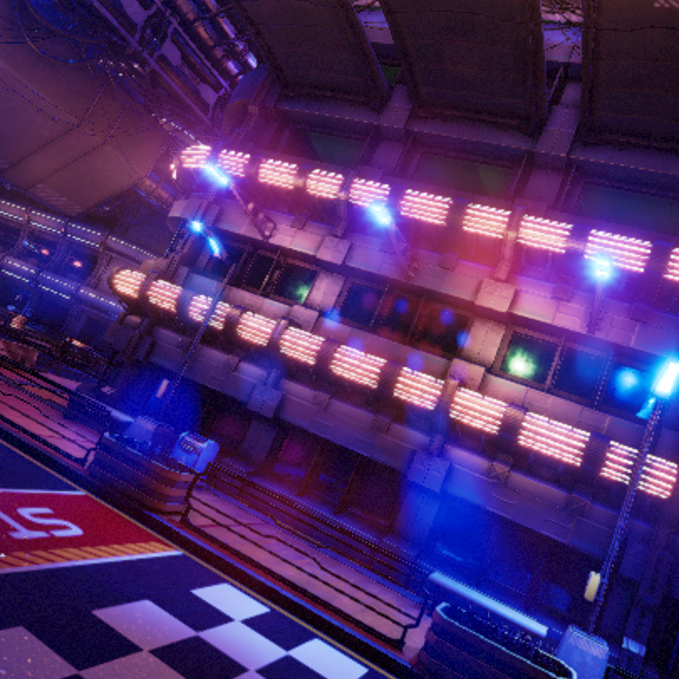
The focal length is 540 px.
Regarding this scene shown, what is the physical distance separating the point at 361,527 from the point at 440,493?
2.20 metres

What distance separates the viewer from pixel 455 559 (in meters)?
12.7

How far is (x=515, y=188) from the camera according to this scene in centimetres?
1436

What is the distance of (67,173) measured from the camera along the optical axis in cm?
2914

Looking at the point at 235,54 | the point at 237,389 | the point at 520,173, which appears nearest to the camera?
the point at 520,173

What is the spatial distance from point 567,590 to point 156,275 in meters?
14.1

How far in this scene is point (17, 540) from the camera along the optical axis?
26.5ft

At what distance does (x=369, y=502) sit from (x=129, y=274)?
10.3 m

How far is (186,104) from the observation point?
2797 centimetres

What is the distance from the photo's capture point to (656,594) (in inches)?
395

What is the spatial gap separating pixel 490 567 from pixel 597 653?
126 inches

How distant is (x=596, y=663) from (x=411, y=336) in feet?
27.6

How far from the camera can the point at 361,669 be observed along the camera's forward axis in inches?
311

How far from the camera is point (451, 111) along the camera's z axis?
50.4 feet

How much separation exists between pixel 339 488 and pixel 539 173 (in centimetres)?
1028

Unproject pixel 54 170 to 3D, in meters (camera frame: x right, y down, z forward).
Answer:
(-13.97, -8.49, 28.76)

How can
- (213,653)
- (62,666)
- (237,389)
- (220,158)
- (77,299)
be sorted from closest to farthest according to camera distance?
(62,666) → (213,653) → (237,389) → (220,158) → (77,299)

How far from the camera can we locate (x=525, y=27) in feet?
38.3

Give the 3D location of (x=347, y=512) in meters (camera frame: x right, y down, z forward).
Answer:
(0.30, 4.44, 13.97)

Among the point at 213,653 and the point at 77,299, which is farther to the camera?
the point at 77,299

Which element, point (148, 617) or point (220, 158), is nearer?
point (148, 617)

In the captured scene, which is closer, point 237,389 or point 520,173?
point 520,173

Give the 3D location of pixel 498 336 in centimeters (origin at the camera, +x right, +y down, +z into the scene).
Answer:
(421, -9, 1357)
